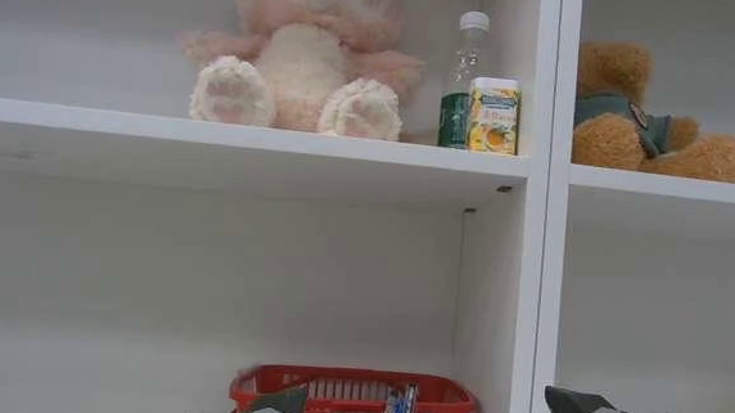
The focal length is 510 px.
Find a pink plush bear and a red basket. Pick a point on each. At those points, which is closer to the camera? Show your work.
Pink plush bear: pixel (312, 64), depth ≈ 51.5 cm
Red basket: pixel (370, 386), depth ≈ 64.1 cm
Depths: 51.5 < 64.1
Answer: pink plush bear
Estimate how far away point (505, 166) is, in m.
0.433
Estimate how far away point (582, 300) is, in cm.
68.8
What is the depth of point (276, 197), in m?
0.637
